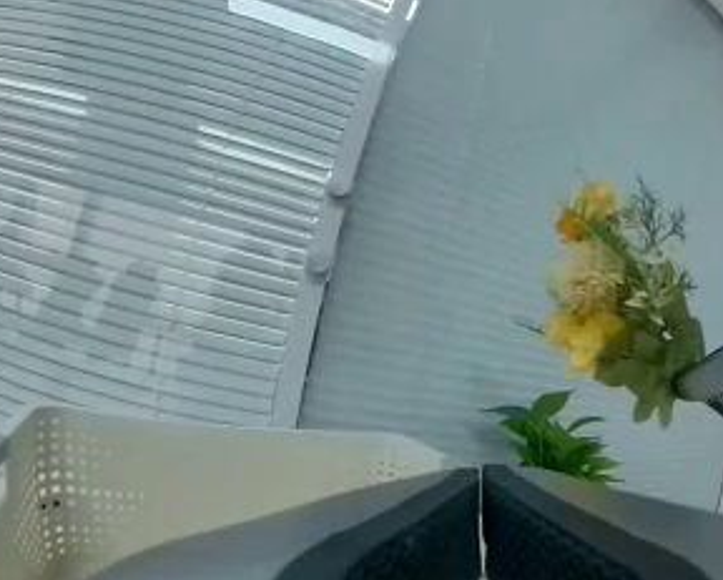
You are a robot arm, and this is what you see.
Between the bouquet located at (626, 310) and point (483, 38), what's closest to the camera?
(A) point (483, 38)
(B) the bouquet located at (626, 310)

(B)

Could you figure out which of point (141, 192) and point (249, 465) is farther away?
(A) point (141, 192)
(B) point (249, 465)

(A)

please estimate depth for point (174, 350)
(A) 0.487 m
(B) 0.879 m

(A)

The bouquet located at (626, 310) from point (249, 465), distance?
(A) 0.351 m
(B) 0.742 m

(A)

